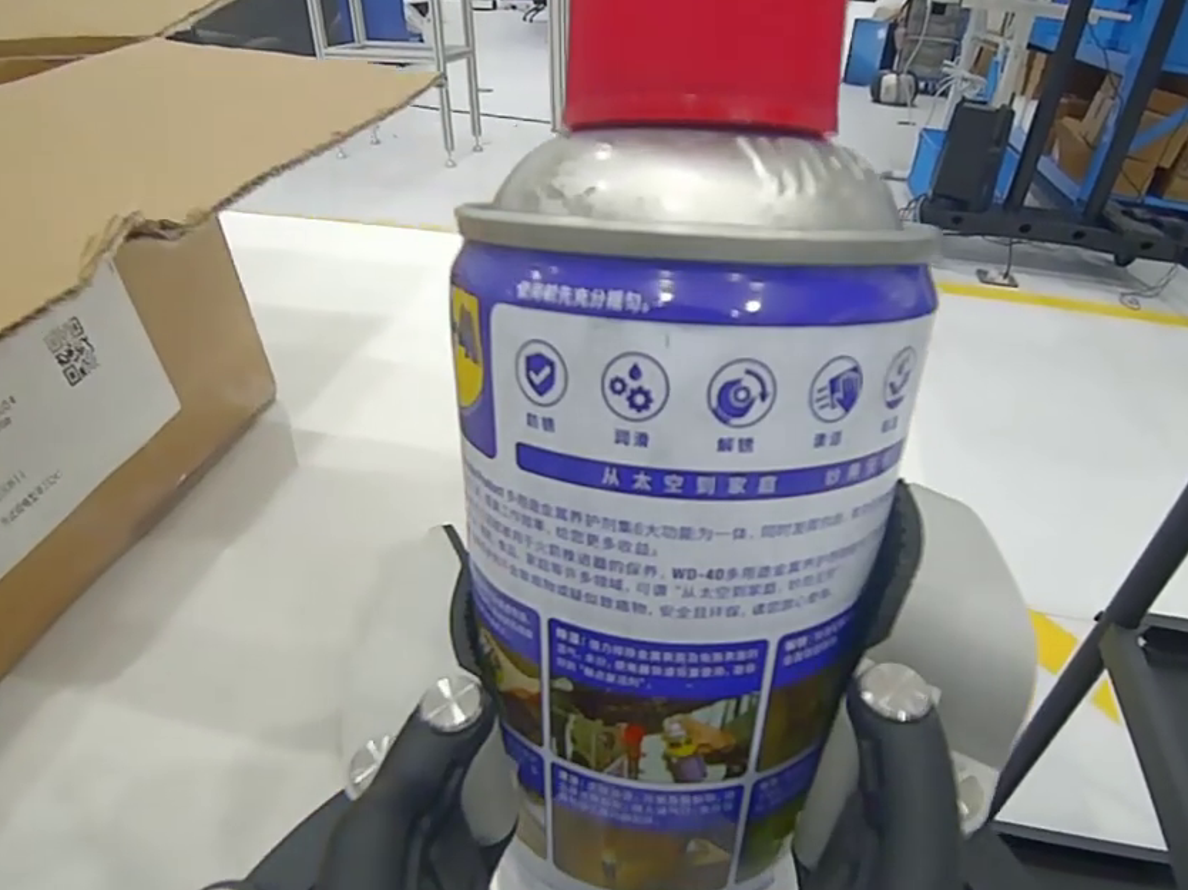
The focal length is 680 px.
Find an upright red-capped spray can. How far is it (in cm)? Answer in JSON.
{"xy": [695, 406], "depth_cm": 6.8}
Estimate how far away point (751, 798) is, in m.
0.095
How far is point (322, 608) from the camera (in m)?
0.255
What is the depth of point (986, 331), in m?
1.895
